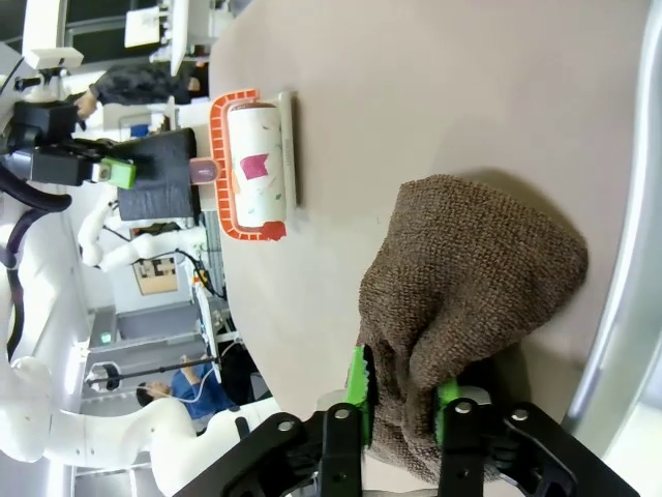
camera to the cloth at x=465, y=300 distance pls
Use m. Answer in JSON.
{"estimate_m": 0.111}

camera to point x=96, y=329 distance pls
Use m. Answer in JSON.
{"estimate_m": 4.937}

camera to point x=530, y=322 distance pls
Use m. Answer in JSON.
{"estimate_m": 0.107}

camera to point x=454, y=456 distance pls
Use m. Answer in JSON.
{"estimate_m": 0.078}

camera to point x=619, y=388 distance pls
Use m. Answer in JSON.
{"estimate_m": 0.088}

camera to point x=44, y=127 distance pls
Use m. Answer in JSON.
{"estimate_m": 0.281}

